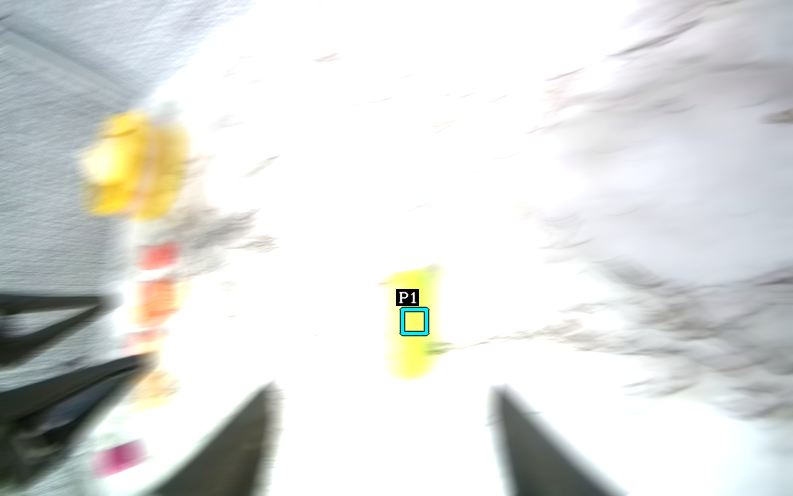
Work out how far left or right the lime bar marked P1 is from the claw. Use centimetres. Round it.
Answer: right: 2 cm
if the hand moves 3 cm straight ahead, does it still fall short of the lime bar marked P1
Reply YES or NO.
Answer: YES
